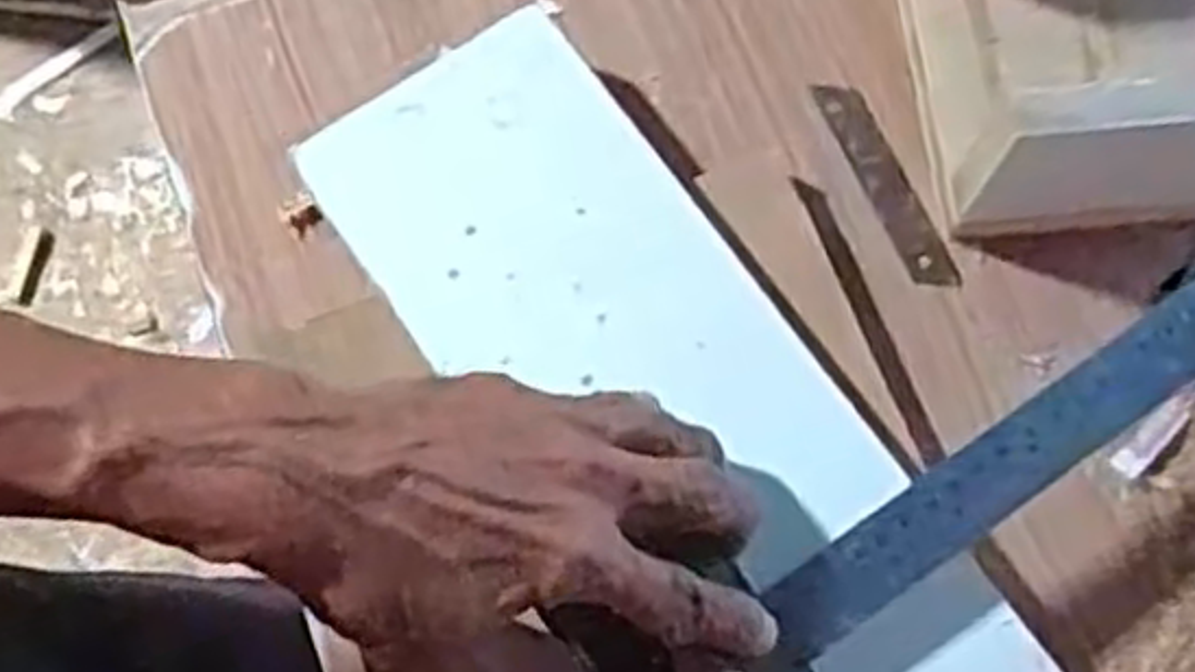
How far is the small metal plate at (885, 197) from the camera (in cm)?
54.7
